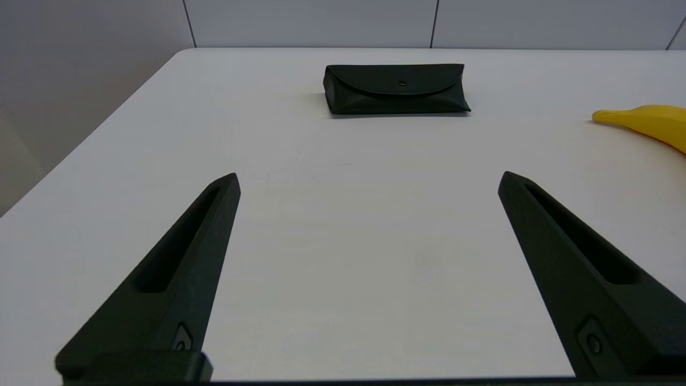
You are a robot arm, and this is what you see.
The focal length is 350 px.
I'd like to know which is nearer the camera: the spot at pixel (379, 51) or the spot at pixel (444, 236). the spot at pixel (444, 236)
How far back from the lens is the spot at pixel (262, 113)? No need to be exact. 0.41 meters
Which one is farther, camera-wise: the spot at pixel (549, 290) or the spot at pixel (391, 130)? the spot at pixel (391, 130)
